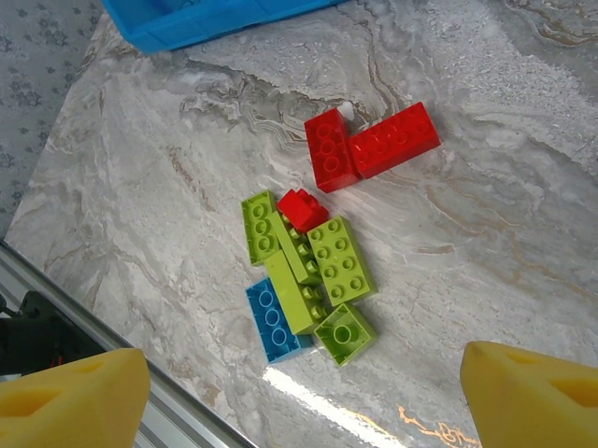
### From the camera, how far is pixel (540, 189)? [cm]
23.8 cm

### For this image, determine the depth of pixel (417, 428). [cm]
24.1 cm

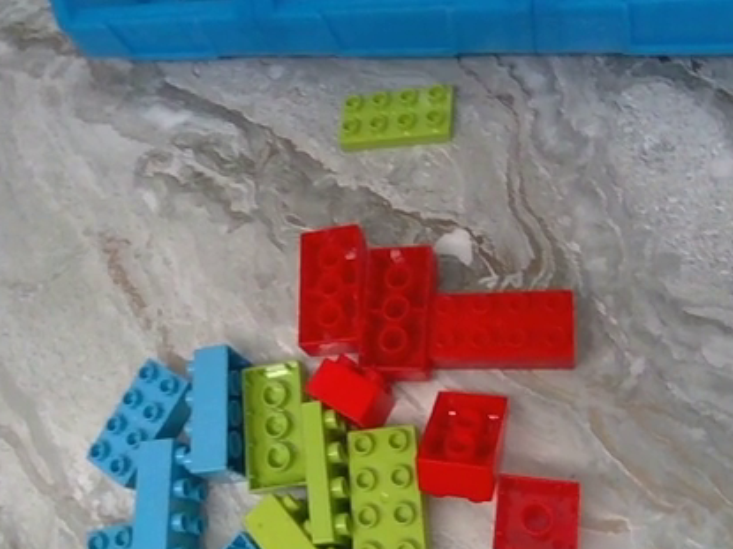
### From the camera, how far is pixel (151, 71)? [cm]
49.0 cm

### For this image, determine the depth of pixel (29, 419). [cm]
39.1 cm

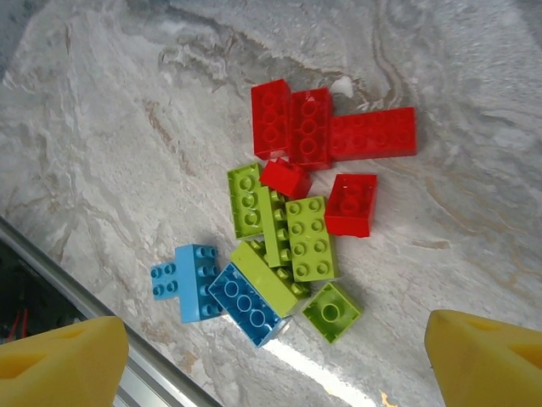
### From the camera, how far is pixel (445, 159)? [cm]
24.4 cm

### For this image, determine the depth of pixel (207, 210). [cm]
32.0 cm

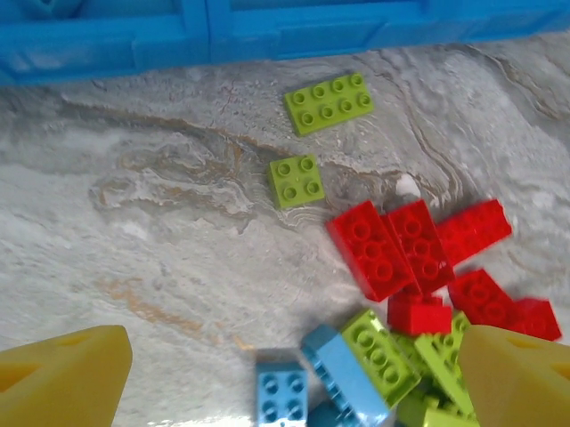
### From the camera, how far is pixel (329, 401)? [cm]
23.9 cm

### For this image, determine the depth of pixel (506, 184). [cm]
29.6 cm

